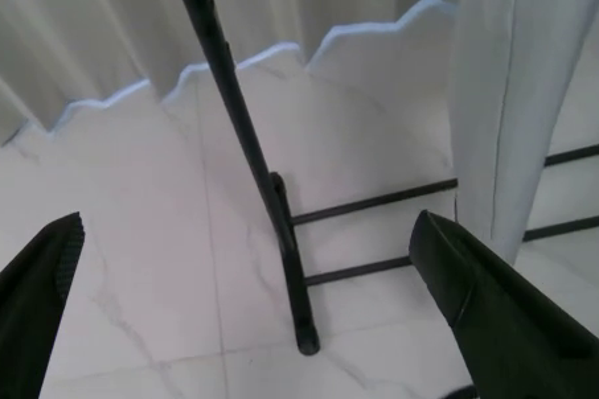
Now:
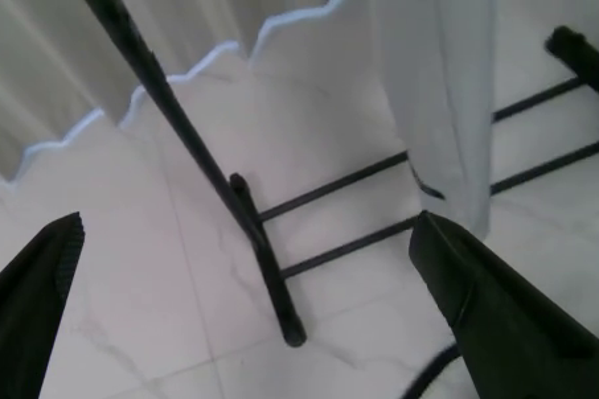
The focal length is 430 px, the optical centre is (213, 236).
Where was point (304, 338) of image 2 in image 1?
[317, 349]
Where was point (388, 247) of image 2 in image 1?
[416, 274]
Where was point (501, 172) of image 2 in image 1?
[541, 220]
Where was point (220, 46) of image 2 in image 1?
[280, 45]
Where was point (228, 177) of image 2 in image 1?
[269, 174]
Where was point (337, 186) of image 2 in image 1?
[376, 204]
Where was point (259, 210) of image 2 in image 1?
[293, 214]
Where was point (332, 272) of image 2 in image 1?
[356, 288]
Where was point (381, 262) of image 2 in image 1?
[407, 287]
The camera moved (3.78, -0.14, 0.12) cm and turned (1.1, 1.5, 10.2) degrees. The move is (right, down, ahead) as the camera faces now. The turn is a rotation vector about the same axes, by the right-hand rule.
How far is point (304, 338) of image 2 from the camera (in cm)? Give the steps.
In image 1: (317, 349)
Lens distortion: small
Without the rotation = (317, 349) rotated by (-1.1, -1.5, -10.2) degrees = (325, 338)
Parallax in x = 325 - 304 = 21 px
Pixels from centre = 325 - 213 = 112 px
Depth = (focal length * move right - pixels from centre * move ahead) / parallax = (430 * 3.78 - 112 * 0.12) / 21 = (1625.4 - 13.44) / 21 = 1611.96 / 21 = 76.8 cm
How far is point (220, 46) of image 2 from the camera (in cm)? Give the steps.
In image 1: (280, 45)
Lens distortion: small
Without the rotation = (280, 45) rotated by (-1.1, -1.5, -10.2) degrees = (234, 48)
Parallax in x = 234 - 220 = 14 px
Pixels from centre = 234 - 213 = 21 px
Depth = (focal length * move right - pixels from centre * move ahead) / parallax = (430 * 3.78 - 21 * 0.12) / 14 = (1625.4 - 2.52) / 14 = 1622.88 / 14 = 115.9 cm
